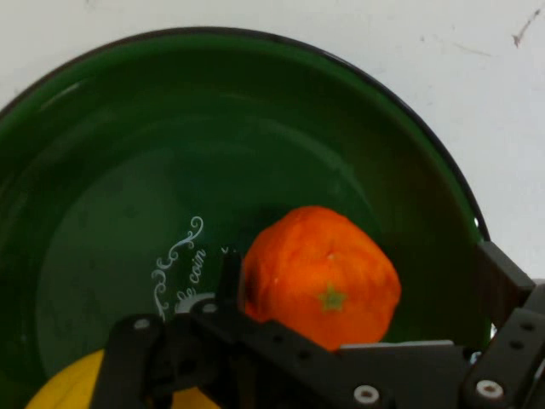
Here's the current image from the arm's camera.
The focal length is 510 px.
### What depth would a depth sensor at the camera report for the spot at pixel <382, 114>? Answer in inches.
8.4 in

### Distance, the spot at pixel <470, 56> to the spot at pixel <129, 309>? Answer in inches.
7.8 in

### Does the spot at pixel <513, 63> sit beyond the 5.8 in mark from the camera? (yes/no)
yes

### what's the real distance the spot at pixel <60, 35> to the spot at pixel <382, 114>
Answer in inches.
5.9 in

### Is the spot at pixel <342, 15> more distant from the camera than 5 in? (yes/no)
yes

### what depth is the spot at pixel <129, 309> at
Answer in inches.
8.9 in

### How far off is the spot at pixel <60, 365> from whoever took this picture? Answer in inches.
8.8 in

